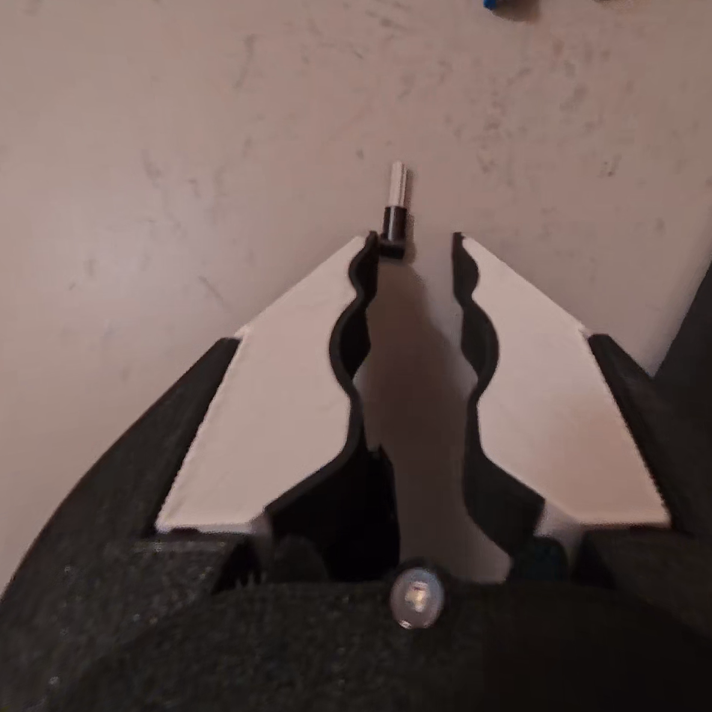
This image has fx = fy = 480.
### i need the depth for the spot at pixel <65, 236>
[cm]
16.1 cm

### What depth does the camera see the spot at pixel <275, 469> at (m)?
0.075 m

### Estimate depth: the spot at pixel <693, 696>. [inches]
1.8 in

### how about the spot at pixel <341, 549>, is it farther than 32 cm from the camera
No

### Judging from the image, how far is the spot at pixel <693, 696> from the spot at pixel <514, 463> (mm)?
30 mm

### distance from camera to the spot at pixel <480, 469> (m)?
0.075 m

